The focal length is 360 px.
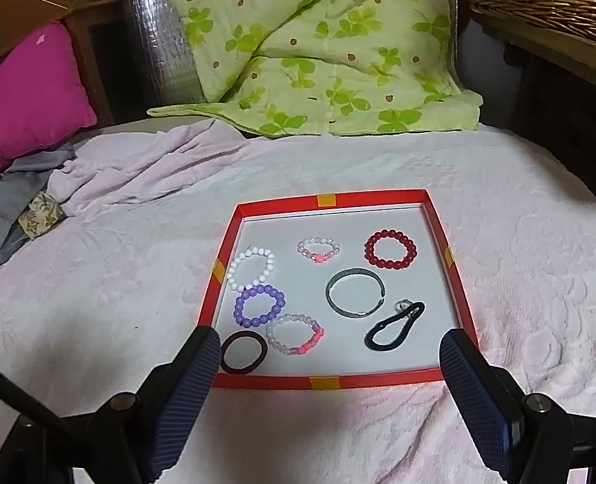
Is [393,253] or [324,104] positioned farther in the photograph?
[324,104]

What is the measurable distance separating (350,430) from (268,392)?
8.3 centimetres

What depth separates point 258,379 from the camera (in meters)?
0.30

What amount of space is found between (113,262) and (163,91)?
786 millimetres

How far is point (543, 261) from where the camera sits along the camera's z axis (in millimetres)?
364

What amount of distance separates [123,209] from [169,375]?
2.110ft

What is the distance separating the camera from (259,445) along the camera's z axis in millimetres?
267

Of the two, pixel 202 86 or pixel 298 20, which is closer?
pixel 298 20

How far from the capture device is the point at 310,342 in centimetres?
33.1

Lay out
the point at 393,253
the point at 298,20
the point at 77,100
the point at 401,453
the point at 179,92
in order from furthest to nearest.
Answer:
the point at 179,92 > the point at 298,20 > the point at 77,100 > the point at 393,253 > the point at 401,453

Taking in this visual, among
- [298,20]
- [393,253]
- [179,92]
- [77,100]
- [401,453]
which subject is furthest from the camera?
[179,92]

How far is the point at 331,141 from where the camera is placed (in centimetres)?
68.7

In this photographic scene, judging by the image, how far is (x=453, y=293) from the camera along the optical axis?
0.35 metres

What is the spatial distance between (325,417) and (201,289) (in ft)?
0.74

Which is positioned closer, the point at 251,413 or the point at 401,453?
the point at 401,453

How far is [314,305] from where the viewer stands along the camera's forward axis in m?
0.37

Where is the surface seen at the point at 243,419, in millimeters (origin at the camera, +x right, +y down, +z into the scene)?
(-52, 160, 288)

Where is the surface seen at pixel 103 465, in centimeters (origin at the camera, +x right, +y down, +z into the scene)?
(-4.3, 4.8, 5.6)

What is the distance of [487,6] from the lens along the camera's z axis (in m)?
0.55

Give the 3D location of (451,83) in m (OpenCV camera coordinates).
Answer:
(0.396, -0.417, 0.793)

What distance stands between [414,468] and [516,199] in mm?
420

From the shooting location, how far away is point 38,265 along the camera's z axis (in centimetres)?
53.6

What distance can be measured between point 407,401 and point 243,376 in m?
0.15
